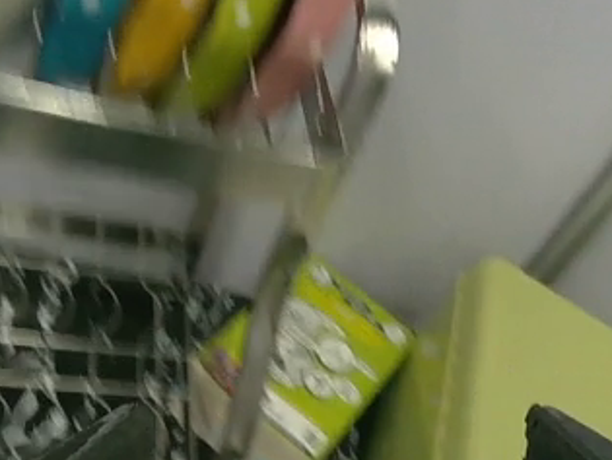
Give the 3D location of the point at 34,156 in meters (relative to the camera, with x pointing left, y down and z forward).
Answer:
(0.116, -0.031, 0.336)

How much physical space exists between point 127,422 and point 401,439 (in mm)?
495

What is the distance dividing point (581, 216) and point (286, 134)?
42.4cm

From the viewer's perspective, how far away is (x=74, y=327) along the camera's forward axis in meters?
0.69

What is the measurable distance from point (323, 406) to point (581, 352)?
21.7cm

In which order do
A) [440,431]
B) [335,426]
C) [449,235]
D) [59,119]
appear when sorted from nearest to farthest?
[59,119] → [440,431] → [335,426] → [449,235]

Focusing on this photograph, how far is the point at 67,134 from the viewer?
0.33m

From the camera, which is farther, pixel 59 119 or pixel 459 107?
pixel 459 107

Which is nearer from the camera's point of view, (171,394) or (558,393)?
(558,393)

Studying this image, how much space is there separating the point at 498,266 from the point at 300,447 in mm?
220

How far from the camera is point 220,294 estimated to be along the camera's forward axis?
76.6cm

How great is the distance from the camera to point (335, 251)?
0.76 metres

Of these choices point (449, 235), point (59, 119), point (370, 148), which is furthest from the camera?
point (449, 235)

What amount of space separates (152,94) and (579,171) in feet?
1.52

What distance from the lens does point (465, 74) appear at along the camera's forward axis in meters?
0.63

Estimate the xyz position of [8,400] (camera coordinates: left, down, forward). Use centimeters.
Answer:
(23.9, 13.8, 61.1)

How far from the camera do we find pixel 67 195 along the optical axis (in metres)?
0.69

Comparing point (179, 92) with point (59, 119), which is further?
point (179, 92)

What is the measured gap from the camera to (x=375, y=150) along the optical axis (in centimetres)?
67.8

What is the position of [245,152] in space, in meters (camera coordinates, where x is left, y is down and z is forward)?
(0.026, -0.034, 0.349)

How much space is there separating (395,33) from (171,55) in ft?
0.35

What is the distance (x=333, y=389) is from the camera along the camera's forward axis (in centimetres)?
64.2

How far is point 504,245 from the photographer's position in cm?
75.7
